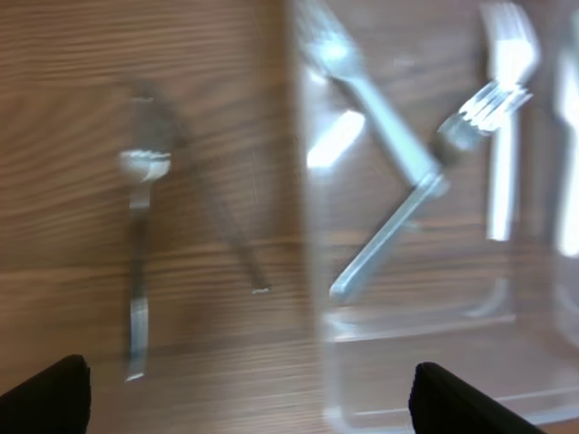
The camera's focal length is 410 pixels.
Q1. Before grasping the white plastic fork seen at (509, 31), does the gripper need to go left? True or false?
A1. False

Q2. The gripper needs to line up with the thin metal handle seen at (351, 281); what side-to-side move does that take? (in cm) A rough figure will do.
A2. Right 8 centimeters

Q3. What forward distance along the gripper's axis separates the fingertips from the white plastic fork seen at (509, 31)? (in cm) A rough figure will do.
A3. 26 centimeters

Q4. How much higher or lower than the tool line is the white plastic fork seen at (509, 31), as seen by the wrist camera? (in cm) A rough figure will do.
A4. Up 7 centimeters

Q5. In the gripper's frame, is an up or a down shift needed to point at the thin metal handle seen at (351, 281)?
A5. Down

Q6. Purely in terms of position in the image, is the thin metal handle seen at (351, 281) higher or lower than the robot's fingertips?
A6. Higher

